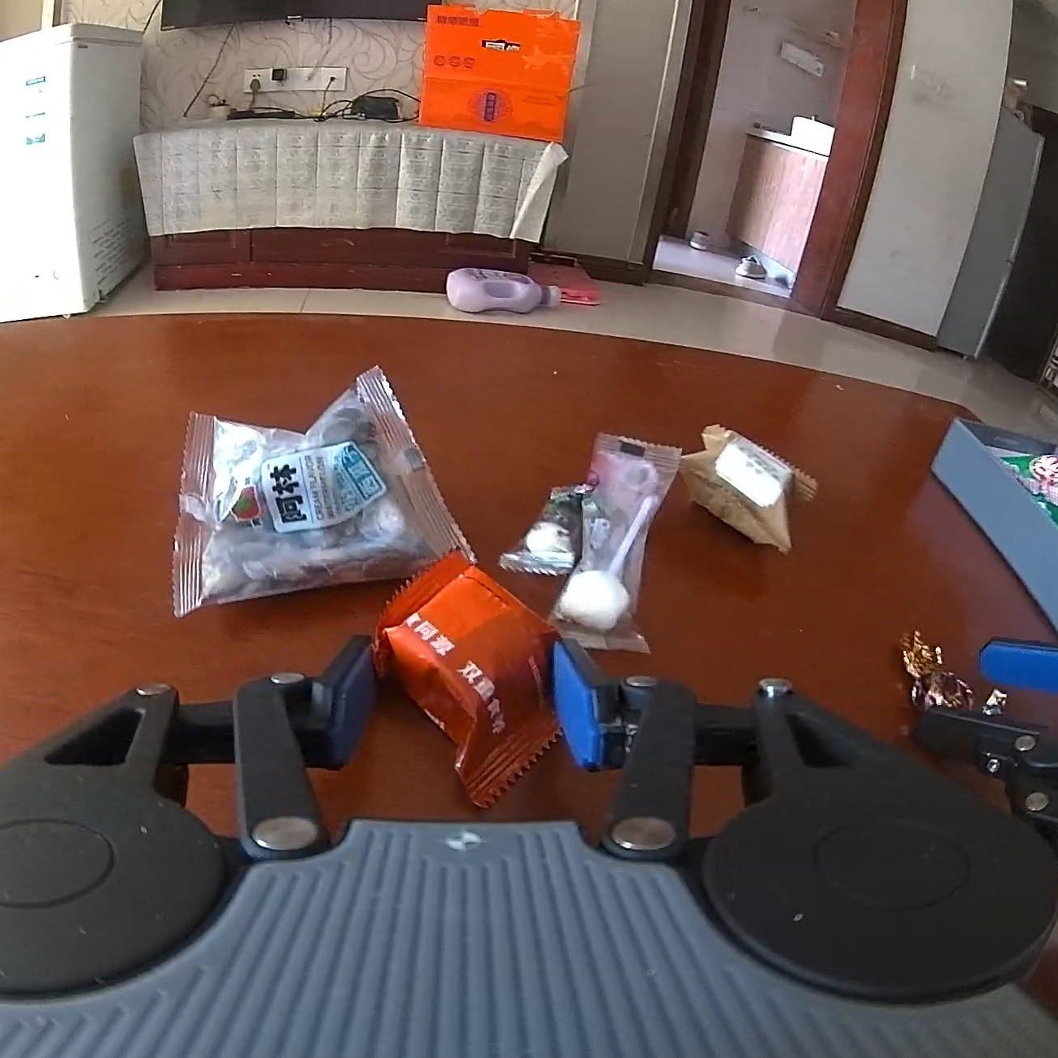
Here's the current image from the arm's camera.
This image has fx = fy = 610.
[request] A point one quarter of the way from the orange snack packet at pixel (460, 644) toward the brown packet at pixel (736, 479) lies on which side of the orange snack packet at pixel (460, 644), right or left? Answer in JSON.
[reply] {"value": "right"}
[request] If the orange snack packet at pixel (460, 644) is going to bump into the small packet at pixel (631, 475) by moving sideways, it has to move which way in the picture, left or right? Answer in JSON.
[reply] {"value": "right"}
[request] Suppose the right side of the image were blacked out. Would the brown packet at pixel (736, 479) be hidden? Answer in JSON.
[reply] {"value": "yes"}
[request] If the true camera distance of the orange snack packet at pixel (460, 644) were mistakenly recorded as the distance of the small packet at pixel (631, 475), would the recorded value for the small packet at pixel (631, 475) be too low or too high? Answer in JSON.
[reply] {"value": "too low"}
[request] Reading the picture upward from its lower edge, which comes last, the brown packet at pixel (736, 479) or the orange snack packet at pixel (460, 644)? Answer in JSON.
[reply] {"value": "the brown packet"}
